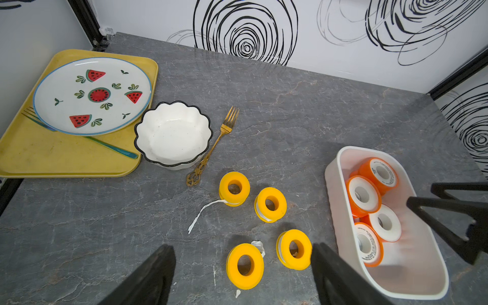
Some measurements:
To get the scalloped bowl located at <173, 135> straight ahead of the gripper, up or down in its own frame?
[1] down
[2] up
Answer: [1]
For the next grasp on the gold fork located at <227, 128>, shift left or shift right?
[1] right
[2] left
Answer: [2]
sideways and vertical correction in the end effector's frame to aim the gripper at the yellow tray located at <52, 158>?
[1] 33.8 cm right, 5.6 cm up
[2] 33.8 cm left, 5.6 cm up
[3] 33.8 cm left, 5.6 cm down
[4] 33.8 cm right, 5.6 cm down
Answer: [3]
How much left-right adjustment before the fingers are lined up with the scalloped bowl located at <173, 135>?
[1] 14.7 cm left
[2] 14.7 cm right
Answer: [1]
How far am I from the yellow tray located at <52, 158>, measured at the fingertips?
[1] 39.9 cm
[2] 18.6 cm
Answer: [1]
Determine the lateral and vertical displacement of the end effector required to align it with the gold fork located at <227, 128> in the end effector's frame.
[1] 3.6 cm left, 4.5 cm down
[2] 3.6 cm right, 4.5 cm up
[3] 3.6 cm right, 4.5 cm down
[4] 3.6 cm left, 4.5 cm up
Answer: [1]
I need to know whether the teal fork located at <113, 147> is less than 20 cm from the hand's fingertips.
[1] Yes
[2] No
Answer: [2]
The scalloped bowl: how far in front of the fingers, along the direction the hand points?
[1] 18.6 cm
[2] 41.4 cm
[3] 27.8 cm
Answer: [3]
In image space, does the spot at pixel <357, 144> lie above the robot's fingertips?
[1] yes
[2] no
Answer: [1]
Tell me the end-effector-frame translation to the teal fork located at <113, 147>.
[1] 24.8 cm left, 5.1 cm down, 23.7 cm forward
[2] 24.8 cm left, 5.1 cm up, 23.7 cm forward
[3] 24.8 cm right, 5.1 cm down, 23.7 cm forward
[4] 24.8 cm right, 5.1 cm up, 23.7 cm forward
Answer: [1]
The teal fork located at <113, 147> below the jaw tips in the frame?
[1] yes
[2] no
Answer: [2]
